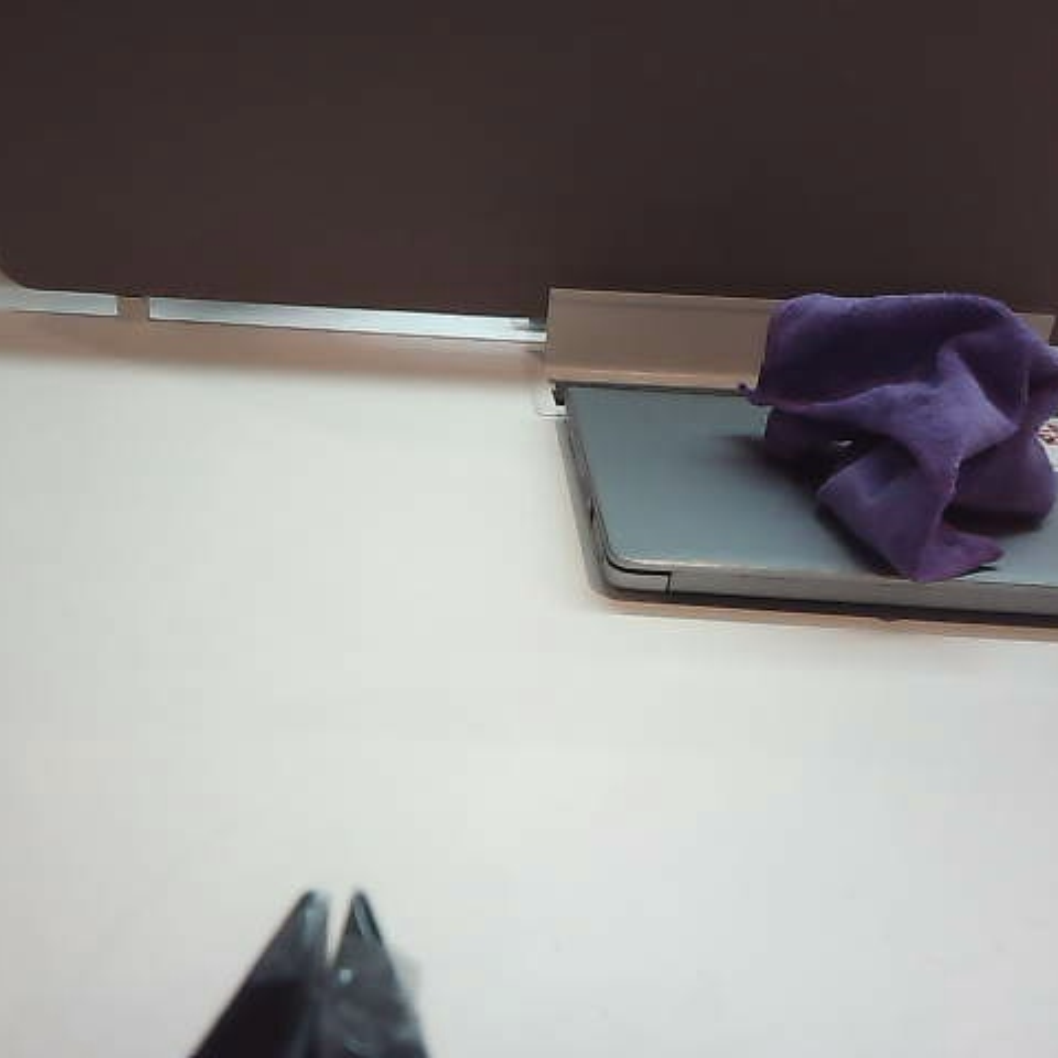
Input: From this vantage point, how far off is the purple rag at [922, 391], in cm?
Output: The camera is 45.1 cm from the purple rag at [922, 391].
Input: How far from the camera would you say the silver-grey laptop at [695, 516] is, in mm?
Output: Looks like 485 mm.
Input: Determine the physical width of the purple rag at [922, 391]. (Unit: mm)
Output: roughly 156 mm
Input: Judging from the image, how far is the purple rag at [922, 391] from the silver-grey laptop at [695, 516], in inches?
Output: It's about 4.5 in.
